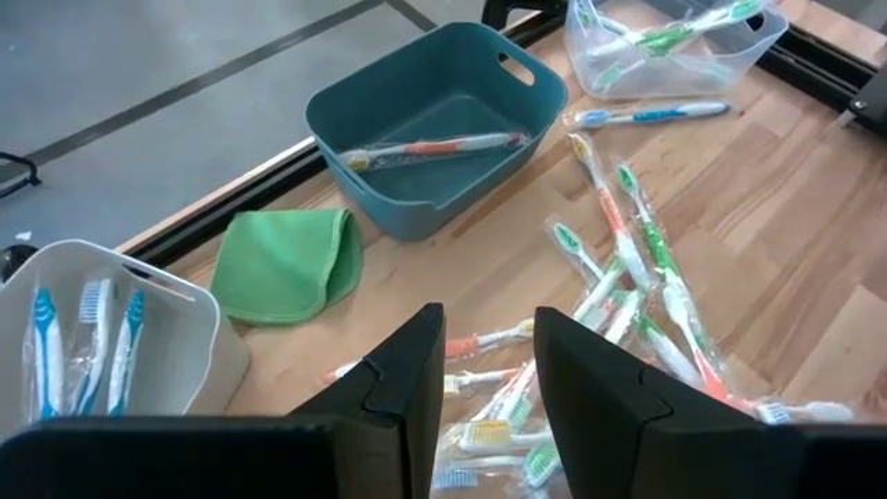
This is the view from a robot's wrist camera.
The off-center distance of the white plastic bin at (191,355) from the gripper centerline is 19.8 cm to the left.
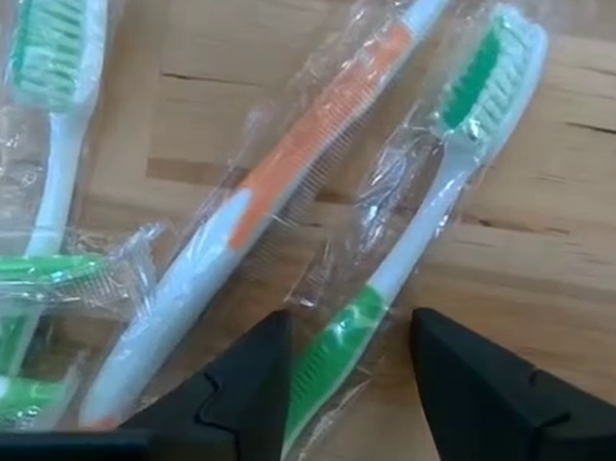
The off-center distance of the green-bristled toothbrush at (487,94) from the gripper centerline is 2.4 cm to the right.
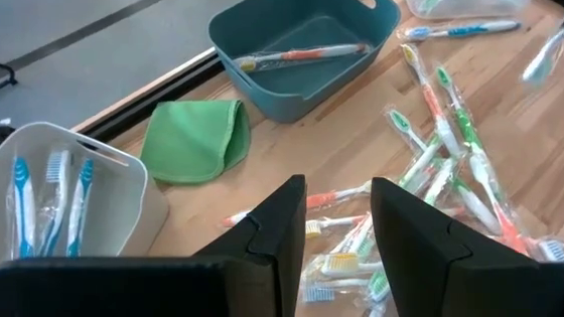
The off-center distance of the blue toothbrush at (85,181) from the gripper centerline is 22.0 cm to the left.
